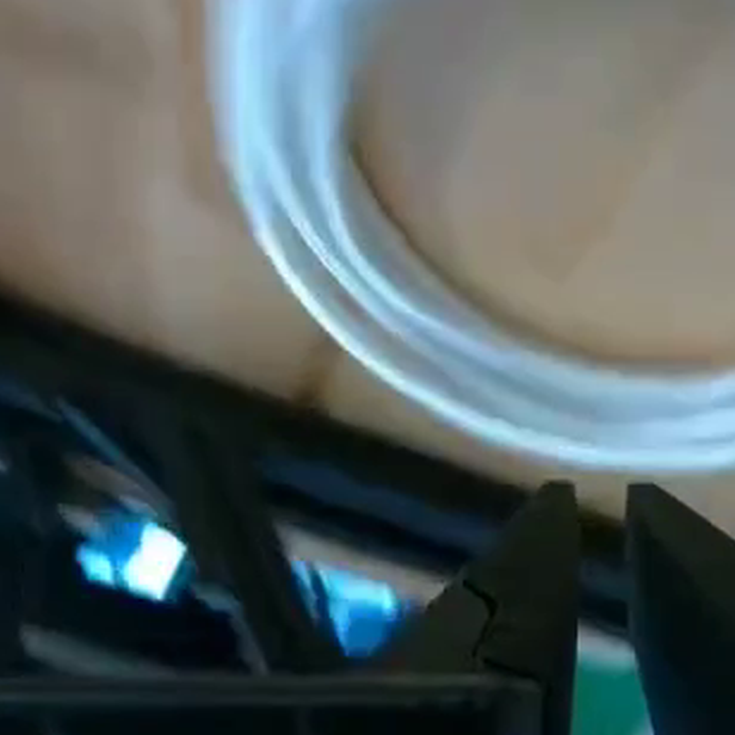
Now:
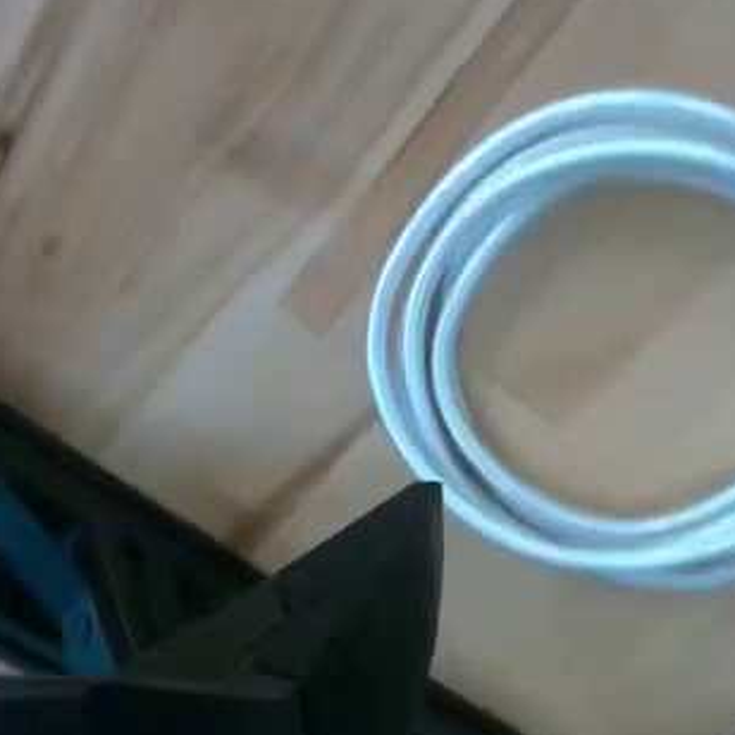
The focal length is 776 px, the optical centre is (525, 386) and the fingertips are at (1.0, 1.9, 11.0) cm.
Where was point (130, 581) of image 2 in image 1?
[195, 468]
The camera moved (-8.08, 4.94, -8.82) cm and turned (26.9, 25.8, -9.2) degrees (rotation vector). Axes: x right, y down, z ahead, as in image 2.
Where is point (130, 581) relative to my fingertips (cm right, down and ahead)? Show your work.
Same point in image 1: (195, 468)
Lens distortion: small
Corrected for the turn = (195, 468) rotated by (-26.9, -25.8, 9.2) degrees = (-586, 900)
Disparity in x = -586 - 130 = -716 px
Pixels from centre = -586 - 525 = -1111 px
Depth = (focal length × move right - pixels from centre × move ahead) / disparity = (776 × (-8.08) - (-1111) × (-8.82)) / (-716) = (-6270.08 - 9799.02) / (-716) = -16069.1 / (-716) = 22.4 cm
Right of the camera ≈ -11.5 cm
Down from the camera ≈ 5.7 cm
From the fingertips = (right, down, depth) - fingertips = (-11.5, 5.7, 22.4) - (1.0, 1.9, 11.0) = (-12.5, 3.8, 11.4) cm
If I closed now, would that point be between the fingertips? no
